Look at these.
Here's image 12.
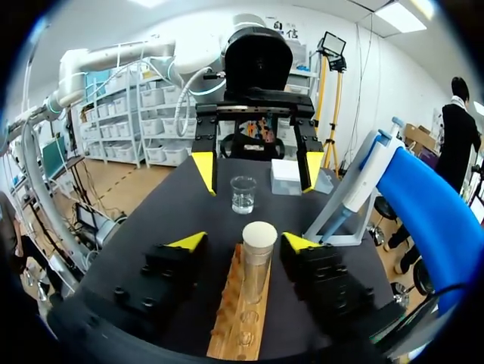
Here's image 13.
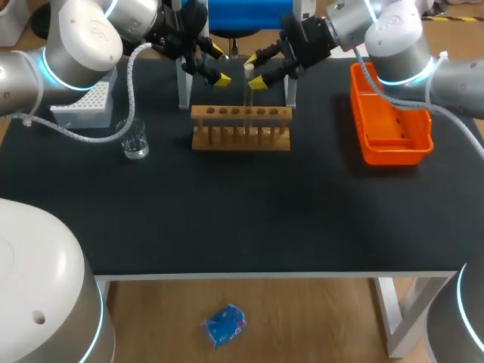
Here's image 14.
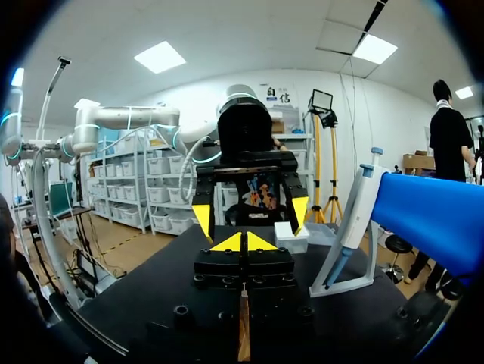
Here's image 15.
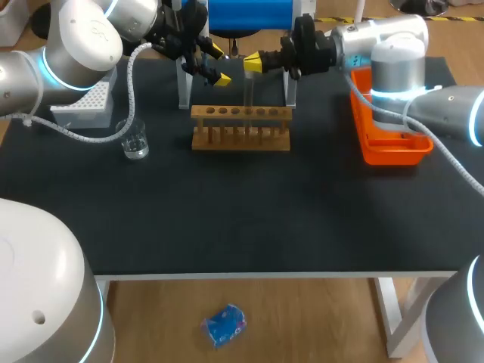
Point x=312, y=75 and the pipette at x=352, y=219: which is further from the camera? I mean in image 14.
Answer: point x=312, y=75
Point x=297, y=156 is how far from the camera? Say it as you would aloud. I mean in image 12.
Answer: one hundred sixty-two millimetres
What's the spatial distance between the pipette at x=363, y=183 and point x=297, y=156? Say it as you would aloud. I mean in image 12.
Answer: one hundred four millimetres
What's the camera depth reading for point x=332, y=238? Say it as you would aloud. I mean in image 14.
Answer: four hundred thirty-one millimetres
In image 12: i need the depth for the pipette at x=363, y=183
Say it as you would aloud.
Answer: one hundred sixty-six millimetres
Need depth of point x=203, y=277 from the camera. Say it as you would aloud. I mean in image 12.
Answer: two hundred fifty-one millimetres
